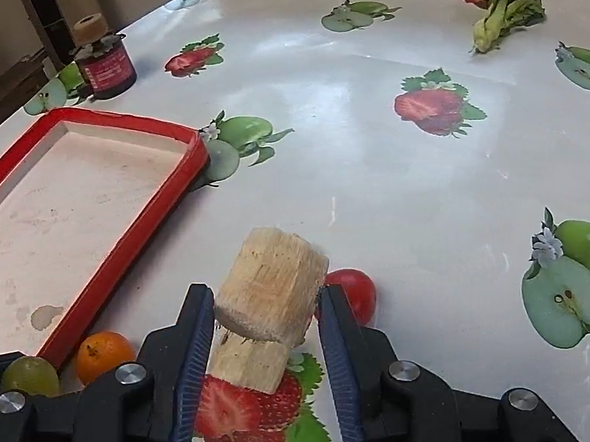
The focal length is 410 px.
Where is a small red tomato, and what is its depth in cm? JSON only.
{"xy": [360, 292], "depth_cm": 18.6}
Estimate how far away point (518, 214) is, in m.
0.221
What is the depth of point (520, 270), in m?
0.197
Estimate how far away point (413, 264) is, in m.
0.218
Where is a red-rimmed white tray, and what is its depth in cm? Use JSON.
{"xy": [85, 187], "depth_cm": 32.2}
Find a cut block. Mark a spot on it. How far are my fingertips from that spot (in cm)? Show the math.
Where the fingertips would meet: pixel (266, 303), depth ≈ 12.9 cm
Cut block: pixel (265, 298), depth ≈ 11.2 cm
Ahead = object depth - fingertip depth = 11.2 - 12.9 = -1.7 cm
Right of the fingertips ≈ 0.0 cm
Down from the fingertips ≈ -0.6 cm
Distance = √(ahead² + right² + down²) = √((-1.7)² + 0.0² + (-0.6)²) = 1.8 cm
